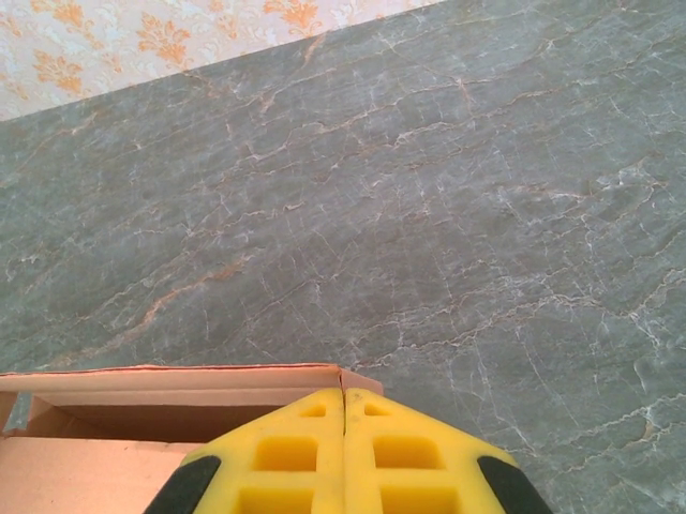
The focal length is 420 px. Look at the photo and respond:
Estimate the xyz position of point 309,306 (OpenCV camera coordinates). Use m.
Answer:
(-0.024, 0.033, 0.260)

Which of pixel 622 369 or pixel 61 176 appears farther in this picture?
pixel 61 176

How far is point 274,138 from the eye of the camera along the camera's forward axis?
34.5 cm

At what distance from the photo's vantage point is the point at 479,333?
22.0 centimetres

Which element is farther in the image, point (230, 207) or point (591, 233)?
point (230, 207)

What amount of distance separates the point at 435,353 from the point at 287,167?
7.21 inches

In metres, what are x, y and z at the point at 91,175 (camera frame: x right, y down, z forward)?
(-0.250, -0.077, 0.407)

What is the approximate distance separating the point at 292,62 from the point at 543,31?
0.21 m

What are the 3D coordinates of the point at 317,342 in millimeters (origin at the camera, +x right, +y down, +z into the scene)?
(-17, 52, 247)

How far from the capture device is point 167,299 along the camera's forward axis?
29.9 cm

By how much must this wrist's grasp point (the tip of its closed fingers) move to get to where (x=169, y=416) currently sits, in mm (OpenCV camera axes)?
(-63, 22, 53)

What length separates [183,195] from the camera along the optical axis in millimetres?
348

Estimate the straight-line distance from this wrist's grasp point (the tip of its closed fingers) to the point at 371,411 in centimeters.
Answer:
1.4

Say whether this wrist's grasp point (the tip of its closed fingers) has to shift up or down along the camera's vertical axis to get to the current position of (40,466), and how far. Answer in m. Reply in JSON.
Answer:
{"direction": "down", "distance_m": 0.037}

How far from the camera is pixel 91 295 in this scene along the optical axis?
326mm

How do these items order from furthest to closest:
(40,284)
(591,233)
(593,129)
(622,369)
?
(40,284) → (593,129) → (591,233) → (622,369)

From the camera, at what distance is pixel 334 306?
25.4cm

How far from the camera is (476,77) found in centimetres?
30.8

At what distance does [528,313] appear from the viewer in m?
0.22

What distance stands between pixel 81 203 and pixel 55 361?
154mm

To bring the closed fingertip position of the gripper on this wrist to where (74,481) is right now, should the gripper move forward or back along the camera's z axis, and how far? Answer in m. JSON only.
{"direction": "forward", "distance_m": 0.040}

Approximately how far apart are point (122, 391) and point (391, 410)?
0.353 ft

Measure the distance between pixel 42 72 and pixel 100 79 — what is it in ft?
0.21

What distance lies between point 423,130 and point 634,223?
5.69 inches

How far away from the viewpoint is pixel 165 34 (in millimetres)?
411

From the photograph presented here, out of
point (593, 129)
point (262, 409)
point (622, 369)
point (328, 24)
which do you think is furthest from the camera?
point (328, 24)

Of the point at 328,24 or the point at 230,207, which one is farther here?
the point at 328,24
